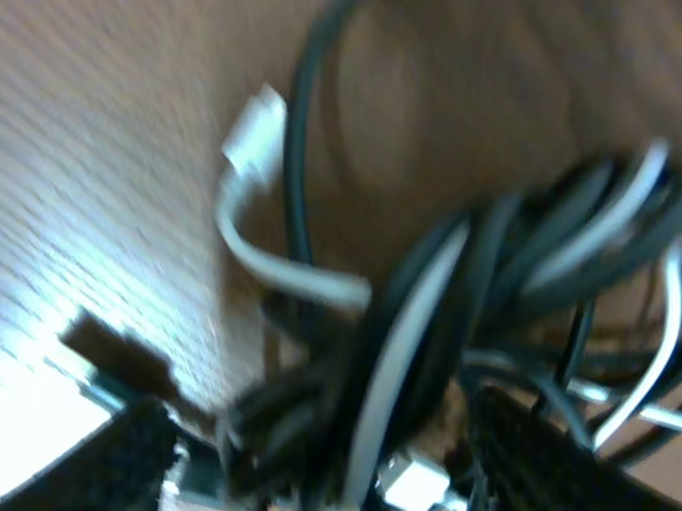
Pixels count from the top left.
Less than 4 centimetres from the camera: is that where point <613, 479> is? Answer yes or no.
No.

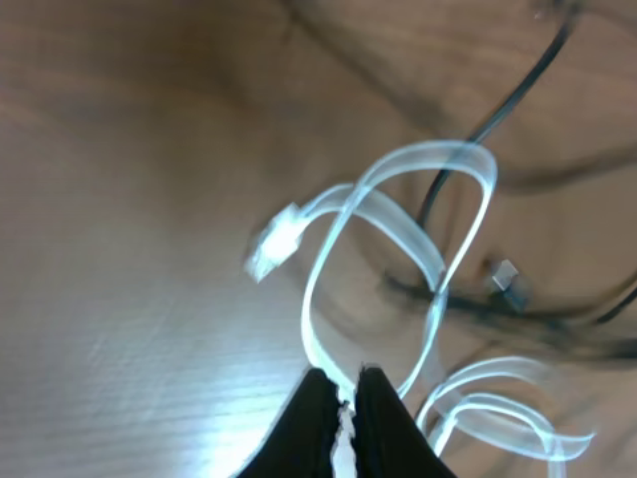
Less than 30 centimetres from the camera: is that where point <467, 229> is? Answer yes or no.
Yes.

